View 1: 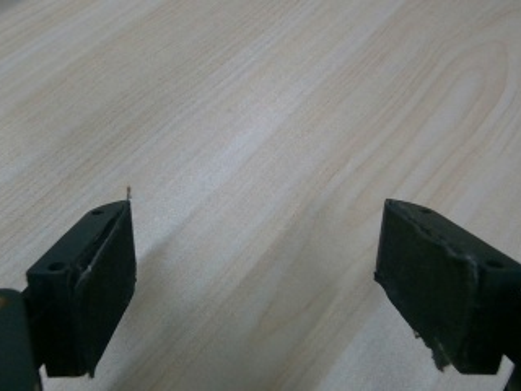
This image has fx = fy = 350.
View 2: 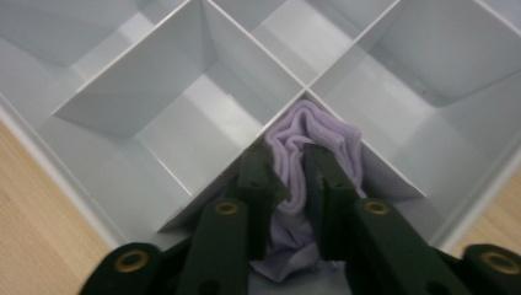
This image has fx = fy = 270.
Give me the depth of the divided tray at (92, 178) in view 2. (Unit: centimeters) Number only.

8.7

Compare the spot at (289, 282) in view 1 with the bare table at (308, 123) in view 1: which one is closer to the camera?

spot at (289, 282) in view 1

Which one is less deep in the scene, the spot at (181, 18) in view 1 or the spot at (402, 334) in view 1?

spot at (402, 334) in view 1

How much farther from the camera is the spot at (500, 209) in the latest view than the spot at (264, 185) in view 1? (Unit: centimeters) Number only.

2.2

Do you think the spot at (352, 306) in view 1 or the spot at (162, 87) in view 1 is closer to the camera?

spot at (352, 306) in view 1

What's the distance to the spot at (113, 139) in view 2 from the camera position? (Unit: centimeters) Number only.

14.0

